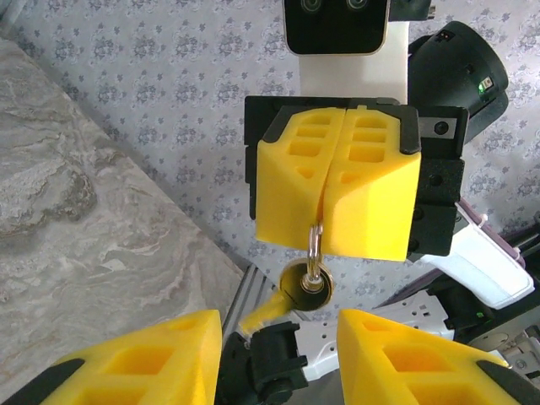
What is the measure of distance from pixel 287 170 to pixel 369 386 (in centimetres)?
5.4

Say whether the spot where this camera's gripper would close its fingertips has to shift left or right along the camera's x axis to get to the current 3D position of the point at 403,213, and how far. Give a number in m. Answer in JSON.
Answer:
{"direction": "right", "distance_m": 0.034}

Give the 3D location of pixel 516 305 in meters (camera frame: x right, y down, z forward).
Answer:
(0.256, 0.106, 0.337)

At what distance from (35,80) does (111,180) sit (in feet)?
0.739

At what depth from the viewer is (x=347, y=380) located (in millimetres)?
83

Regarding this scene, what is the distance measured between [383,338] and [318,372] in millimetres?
372

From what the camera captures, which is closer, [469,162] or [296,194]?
[296,194]

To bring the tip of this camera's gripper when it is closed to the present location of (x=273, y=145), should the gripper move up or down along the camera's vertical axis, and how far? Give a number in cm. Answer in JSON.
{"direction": "up", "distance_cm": 5.2}

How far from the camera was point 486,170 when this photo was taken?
0.635m

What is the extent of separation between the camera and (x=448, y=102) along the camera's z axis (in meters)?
0.199

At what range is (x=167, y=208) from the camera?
2.152 ft

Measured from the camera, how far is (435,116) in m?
0.139

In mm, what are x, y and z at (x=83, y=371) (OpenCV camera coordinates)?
(-34, 31, 60)

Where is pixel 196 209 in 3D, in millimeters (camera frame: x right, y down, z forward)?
(-159, 16, 731)

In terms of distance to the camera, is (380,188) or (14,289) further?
(14,289)

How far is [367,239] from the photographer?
0.086m

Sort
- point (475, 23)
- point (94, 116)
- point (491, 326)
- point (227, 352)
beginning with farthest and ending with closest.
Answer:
point (94, 116) → point (475, 23) → point (227, 352) → point (491, 326)

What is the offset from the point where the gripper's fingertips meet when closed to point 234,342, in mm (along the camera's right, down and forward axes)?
(-46, 152, 349)

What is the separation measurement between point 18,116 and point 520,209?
91.0 centimetres

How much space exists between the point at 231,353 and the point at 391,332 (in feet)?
1.335

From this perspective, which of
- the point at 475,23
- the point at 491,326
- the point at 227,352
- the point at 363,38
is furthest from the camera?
the point at 475,23

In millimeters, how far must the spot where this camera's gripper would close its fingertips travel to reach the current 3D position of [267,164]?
46

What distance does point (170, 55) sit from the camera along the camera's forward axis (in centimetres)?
62.9

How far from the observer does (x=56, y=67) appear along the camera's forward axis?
67.5cm

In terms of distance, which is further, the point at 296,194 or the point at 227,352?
the point at 227,352

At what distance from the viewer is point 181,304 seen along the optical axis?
53.4 cm

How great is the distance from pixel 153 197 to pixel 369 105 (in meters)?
0.581
